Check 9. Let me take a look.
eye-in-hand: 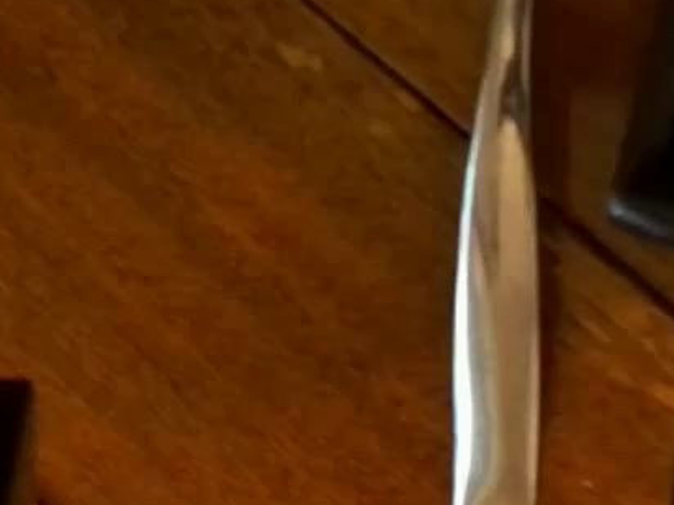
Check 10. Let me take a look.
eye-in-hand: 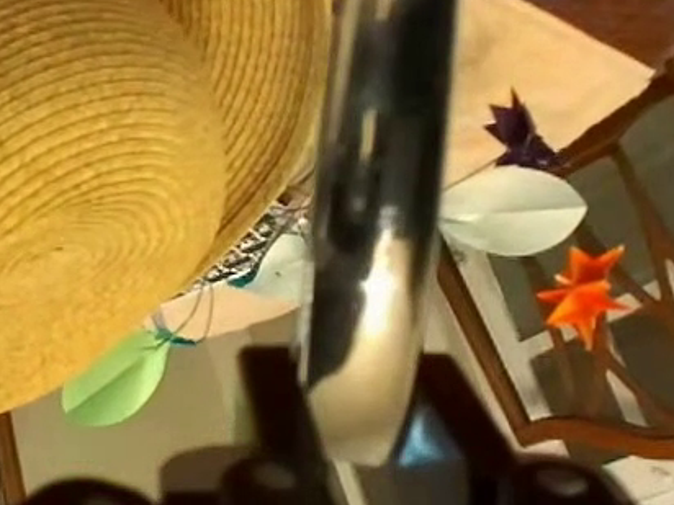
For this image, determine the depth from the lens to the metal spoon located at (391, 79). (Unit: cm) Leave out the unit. 15.1
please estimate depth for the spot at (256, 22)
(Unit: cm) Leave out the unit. 44.8
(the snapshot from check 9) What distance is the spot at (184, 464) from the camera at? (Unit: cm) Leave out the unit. 28.1
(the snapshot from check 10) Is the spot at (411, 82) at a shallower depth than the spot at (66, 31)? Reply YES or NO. YES
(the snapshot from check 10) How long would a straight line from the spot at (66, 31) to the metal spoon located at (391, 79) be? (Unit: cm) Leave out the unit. 20.9
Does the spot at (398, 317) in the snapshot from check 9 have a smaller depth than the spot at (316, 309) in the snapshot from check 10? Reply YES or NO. NO
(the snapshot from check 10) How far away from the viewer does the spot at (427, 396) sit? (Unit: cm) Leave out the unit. 15.9
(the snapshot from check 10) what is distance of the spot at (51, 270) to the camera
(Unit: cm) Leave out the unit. 37.1
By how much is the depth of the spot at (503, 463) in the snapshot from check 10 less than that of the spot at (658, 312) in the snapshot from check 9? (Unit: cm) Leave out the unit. 8.8
